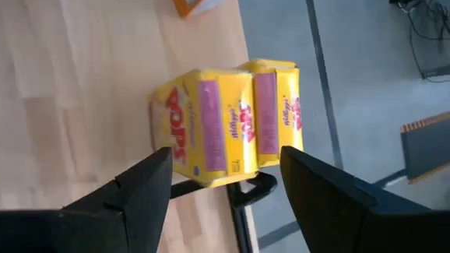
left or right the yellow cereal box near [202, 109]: left
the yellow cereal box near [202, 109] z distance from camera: 0.15m
